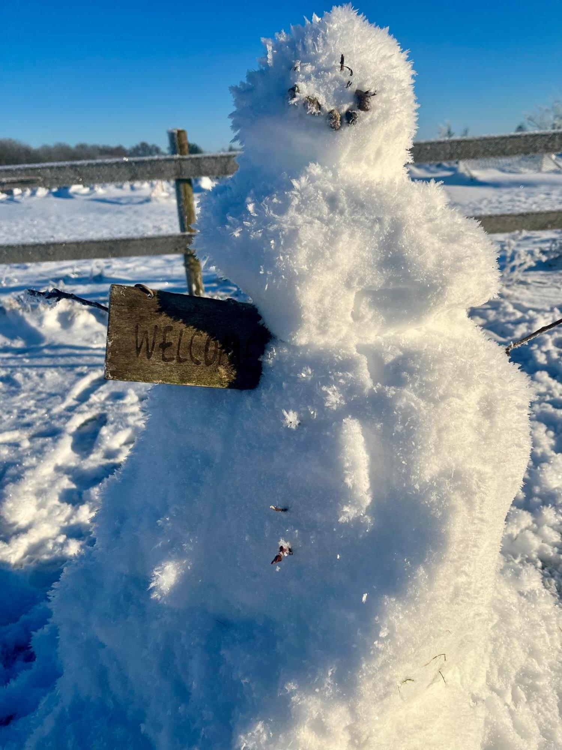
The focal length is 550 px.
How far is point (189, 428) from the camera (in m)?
0.951
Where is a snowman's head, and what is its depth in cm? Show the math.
Position in the image: (328, 99)
Edges: (232, 117), (410, 83)
Size in pixels = sqrt((410 - 232)^2 + (117 - 83)^2) = 181 px
True size: about 27.3 cm
Distance from the camera = focal length * true size / size in pixels = 550 * 27.3 / 181 = 83.0 cm
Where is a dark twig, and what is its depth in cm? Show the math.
Position in the image: (66, 296)
Edges: (27, 289), (108, 308)
Size in pixels = sqrt((108 - 27)^2 + (308 - 289)^2) = 83 px
True size: about 13.7 cm
Distance from the camera = focal length * true size / size in pixels = 550 * 13.7 / 83 = 90.8 cm
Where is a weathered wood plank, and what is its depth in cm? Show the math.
Position in the image: (183, 339)
Edges: (107, 329), (263, 350)
Size in pixels = sqrt((263 - 107)^2 + (350 - 329)^2) = 157 px
True size: about 25.2 cm
Distance from the camera = focal length * true size / size in pixels = 550 * 25.2 / 157 = 88.3 cm
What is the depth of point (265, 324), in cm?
91.0
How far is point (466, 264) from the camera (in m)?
0.803
